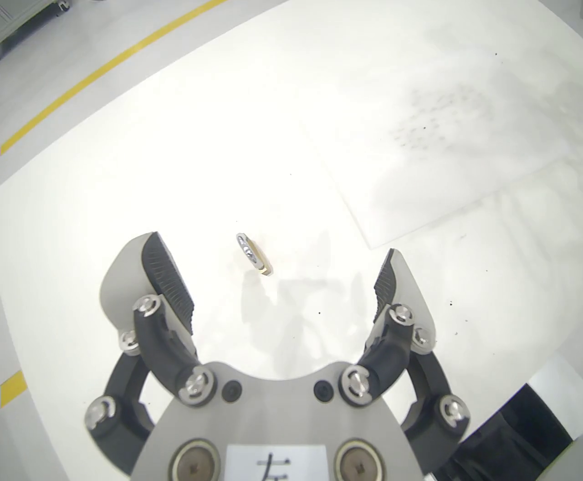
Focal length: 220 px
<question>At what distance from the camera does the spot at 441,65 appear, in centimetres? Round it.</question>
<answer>27 cm</answer>
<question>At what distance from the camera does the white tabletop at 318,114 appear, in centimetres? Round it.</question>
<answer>27 cm</answer>
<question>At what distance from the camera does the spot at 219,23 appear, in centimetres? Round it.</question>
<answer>131 cm</answer>
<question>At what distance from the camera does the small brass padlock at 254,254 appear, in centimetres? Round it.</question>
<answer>20 cm</answer>
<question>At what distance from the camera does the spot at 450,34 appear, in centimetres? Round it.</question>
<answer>28 cm</answer>
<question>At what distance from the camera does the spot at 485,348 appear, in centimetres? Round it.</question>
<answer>21 cm</answer>
